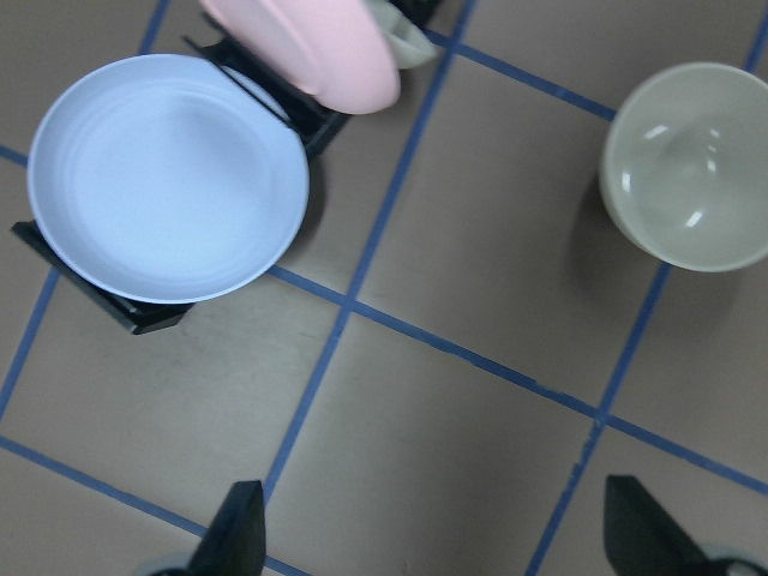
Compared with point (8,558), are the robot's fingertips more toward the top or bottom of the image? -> top
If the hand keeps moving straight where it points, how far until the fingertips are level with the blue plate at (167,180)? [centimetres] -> 30.7
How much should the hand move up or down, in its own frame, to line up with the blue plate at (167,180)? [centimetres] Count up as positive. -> 11.3
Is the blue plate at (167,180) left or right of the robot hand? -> left
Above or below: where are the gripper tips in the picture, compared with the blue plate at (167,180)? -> below
